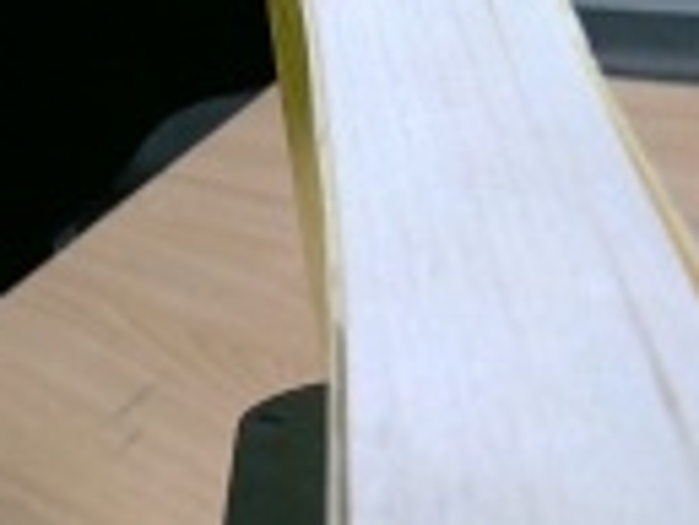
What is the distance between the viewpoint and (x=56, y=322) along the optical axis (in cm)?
57.8

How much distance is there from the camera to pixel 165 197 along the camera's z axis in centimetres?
65.3

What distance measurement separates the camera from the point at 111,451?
1.567 ft

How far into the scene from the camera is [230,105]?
74.86 inches

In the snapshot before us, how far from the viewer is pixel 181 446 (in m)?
0.466

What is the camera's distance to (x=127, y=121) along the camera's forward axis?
179.0cm
